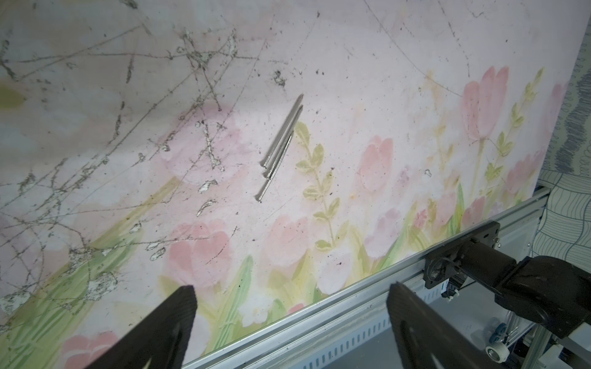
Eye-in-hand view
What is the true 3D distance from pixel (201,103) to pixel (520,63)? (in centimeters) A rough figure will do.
About 46 centimeters, straight-line.
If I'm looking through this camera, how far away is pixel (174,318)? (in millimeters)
Maybe 81 millimeters.
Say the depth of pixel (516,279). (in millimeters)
Depth: 302 millimeters.
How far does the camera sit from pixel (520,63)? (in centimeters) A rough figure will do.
I'd say 31 centimeters.
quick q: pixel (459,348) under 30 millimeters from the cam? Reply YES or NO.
NO
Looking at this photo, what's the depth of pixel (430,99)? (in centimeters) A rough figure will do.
26 centimeters, roughly.
